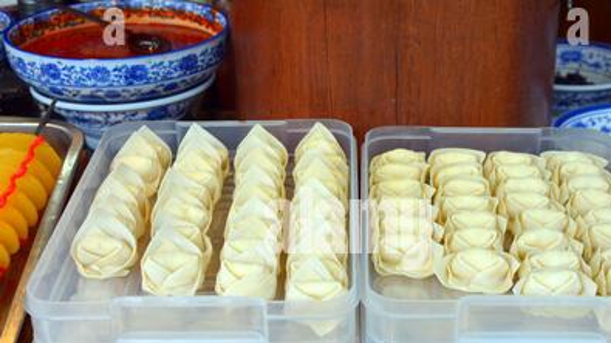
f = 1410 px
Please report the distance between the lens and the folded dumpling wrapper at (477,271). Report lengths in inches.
40.7 inches
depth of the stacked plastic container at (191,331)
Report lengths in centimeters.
100.3 centimeters
